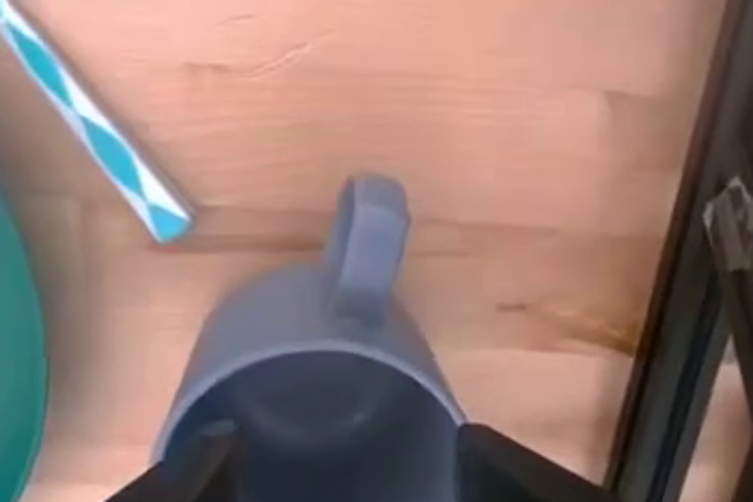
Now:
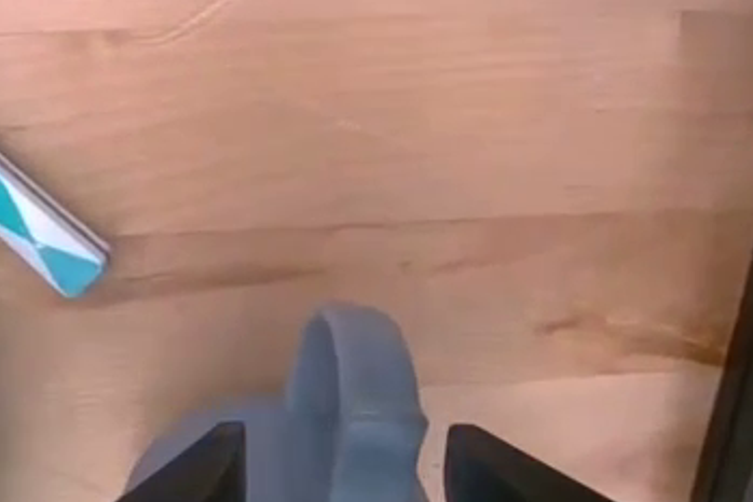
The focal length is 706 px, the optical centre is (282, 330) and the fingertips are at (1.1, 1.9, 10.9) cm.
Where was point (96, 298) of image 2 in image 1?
[180, 247]
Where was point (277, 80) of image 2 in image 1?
[323, 109]
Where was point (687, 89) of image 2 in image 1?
[610, 146]
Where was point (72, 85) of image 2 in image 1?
[186, 98]
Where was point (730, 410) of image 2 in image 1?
[636, 392]
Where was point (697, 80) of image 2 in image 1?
[618, 141]
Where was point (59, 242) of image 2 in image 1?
[163, 203]
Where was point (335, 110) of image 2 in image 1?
[362, 134]
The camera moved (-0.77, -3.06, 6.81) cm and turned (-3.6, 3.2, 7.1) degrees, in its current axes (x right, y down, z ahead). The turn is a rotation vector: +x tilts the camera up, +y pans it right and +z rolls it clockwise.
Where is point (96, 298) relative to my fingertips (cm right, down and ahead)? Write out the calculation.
Match in image 1: (180, 247)
Lens distortion: small
Corrected for the turn = (180, 247) rotated by (3.6, -3.2, -7.1) degrees = (126, 217)
Disparity in y = 217 − 298 = -81 px
Pixels from centre = 217 − 330 = -113 px
Depth = (focal length × move down − pixels from centre × move ahead) ÷ disparity = (706 × (-3.06) − (-113) × 6.81) ÷ (-81) = (-2160.36 − (-769.53)) ÷ (-81) = -1390.83 ÷ (-81) = 17.2 cm
Right of the camera = (x − centre x) × depth ÷ focal length = (96 − 282) × 17.2 ÷ 706 = -4.5 cm
Down from the camera = (y − centre y) × depth ÷ focal length = (298 − 330) × 17.2 ÷ 706 = -0.8 cm
From the fingertips = (right, down, depth) − fingertips = (-4.5, -0.8, 17.2) − (1.1, 1.9, 10.9) = (-5.6, -2.7, 6.3) cm
Would closing now pinch that exact spot? no
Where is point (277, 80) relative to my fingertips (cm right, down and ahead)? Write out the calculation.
Match in image 1: (323, 109)
Lens distortion: small
Corrected for the turn = (323, 109) rotated by (3.6, -3.2, -7.1) degrees = (253, 58)
Disparity in x = 253 − 277 = -24 px
Pixels from centre = 253 − 282 = -29 px
Depth = (focal length × move right − pixels from centre × move ahead) ÷ disparity = (706 × (-0.77) − (-29) × 6.81) ÷ (-24) = (-543.62 − (-197.49)) ÷ (-24) = -346.13 ÷ (-24) = 14.4 cm
Right of the camera = (x − centre x) × depth ÷ focal length = (277 − 282) × 14.4 ÷ 706 = -0.1 cm
Down from the camera = (y − centre y) × depth ÷ focal length = (80 − 330) × 14.4 ÷ 706 = -5.1 cm
From the fingertips = (right, down, depth) − fingertips = (-0.1, -5.1, 14.4) − (1.1, 1.9, 10.9) = (-1.2, -7.0, 3.5) cm
Would closing now pinch that exact spot? no
